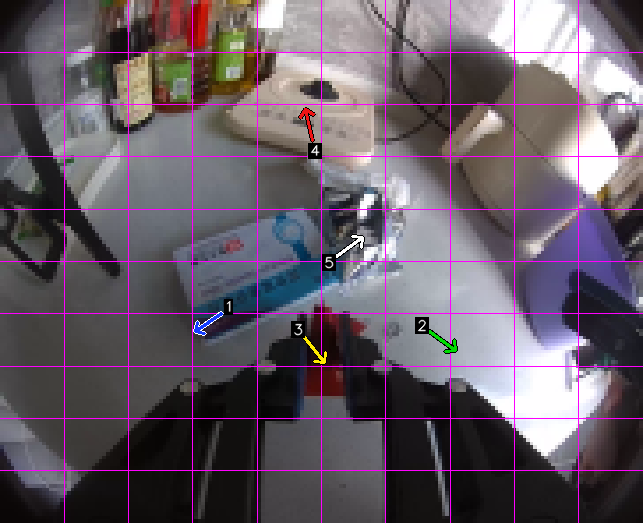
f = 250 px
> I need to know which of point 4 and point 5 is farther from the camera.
point 4
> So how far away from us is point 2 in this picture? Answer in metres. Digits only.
0.189
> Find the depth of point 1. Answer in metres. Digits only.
0.143
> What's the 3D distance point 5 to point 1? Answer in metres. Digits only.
0.134
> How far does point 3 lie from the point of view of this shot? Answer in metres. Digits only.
0.110
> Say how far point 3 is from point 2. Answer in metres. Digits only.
0.148
